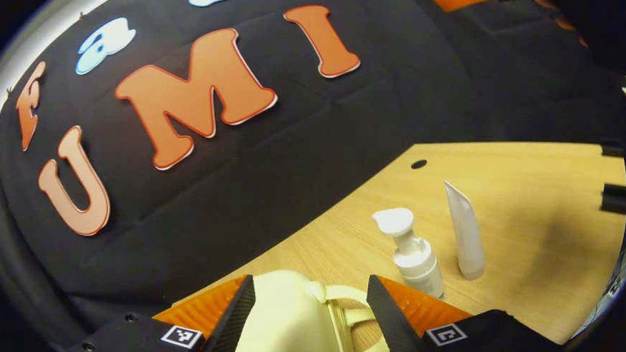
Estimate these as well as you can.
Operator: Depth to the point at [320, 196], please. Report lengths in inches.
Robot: 28.5 inches.
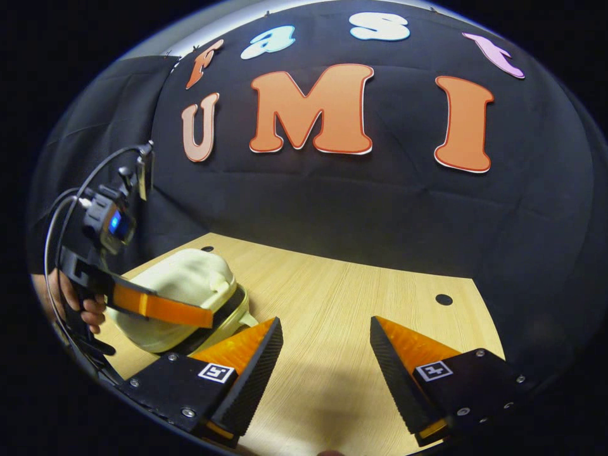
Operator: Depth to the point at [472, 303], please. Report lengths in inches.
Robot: 15.0 inches.
